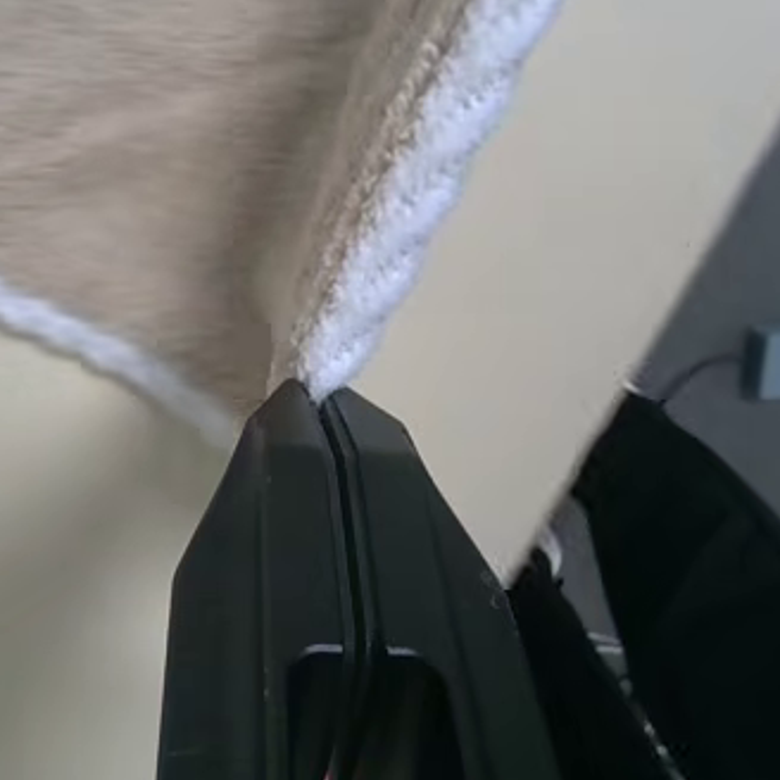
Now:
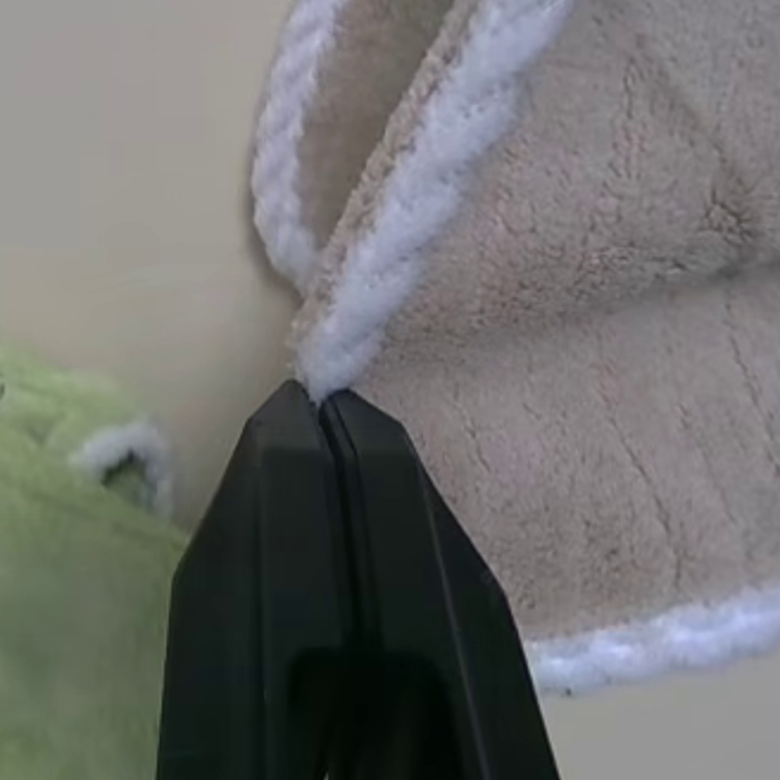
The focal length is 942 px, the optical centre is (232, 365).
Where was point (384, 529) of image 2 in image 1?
on the gripper
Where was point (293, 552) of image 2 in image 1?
on the gripper
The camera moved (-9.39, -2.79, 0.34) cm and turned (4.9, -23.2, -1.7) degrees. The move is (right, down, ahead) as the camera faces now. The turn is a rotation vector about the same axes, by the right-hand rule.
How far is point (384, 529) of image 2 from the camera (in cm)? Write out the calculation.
Same point in image 1: it moves with the camera, so can't triangulate
Depth ≈ 9.5 cm
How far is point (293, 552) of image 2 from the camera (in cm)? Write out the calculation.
Same point in image 1: it moves with the camera, so can't triangulate
Depth ≈ 9.0 cm
